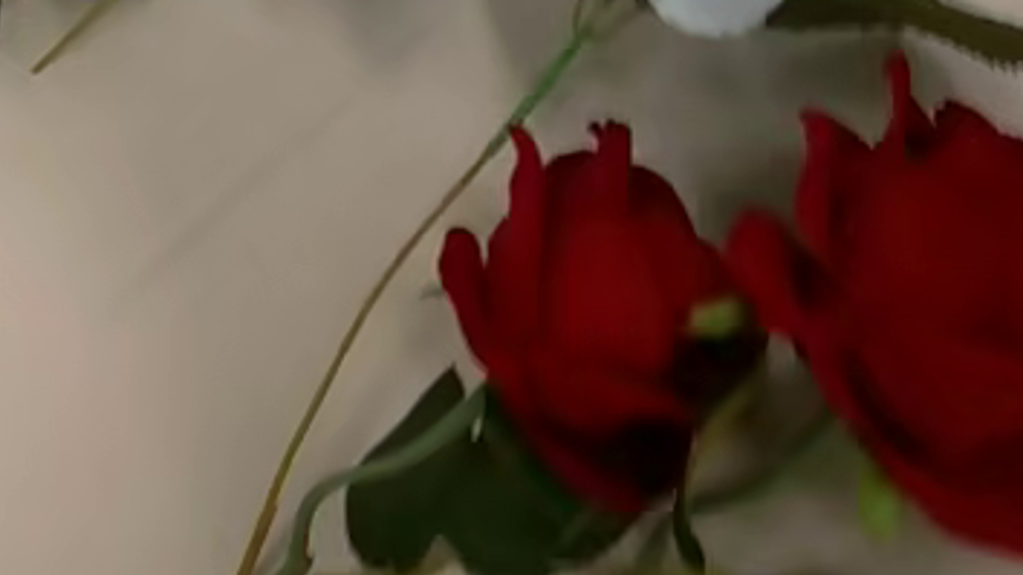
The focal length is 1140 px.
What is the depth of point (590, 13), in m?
0.37
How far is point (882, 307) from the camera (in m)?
0.22
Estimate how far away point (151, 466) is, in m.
0.37
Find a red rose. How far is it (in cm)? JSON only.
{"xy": [955, 299], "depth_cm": 21.2}
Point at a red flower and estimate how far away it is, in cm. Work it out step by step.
Location: (585, 310)
Endpoints: (511, 186), (689, 447)
Size in pixels = sqrt((689 - 511)**2 + (447 - 186)**2) = 316 px
Real size ~ 7.0 cm
Depth = focal length * real size / size in pixels = 1140 * 7.0 / 316 = 25.3 cm
